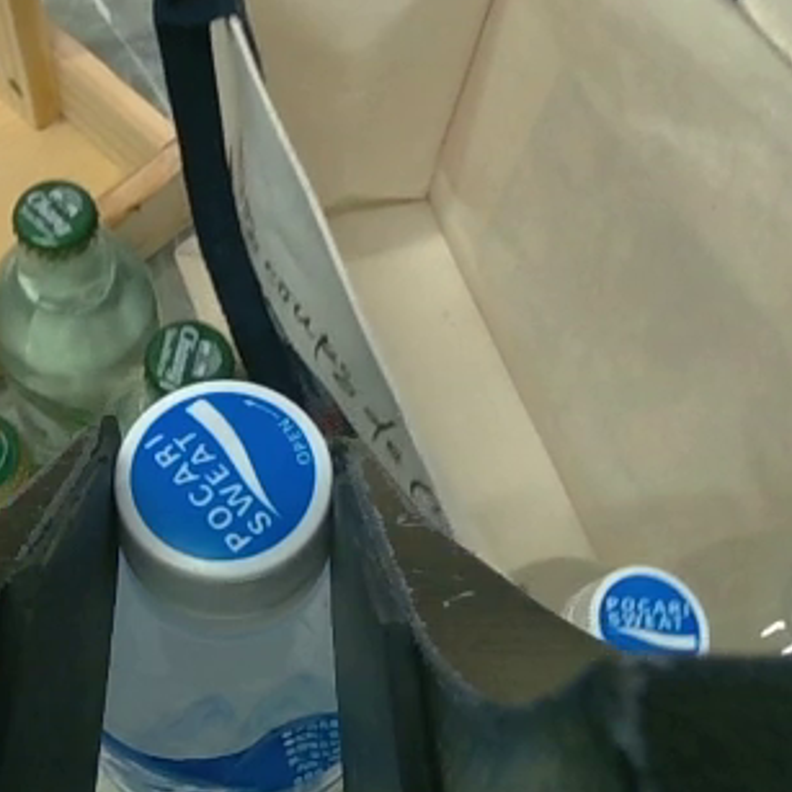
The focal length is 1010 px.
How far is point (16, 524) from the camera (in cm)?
10.4
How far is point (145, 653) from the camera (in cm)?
14.7
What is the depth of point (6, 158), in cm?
52.8
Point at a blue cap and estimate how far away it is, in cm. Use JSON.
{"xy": [220, 465], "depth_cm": 13.0}
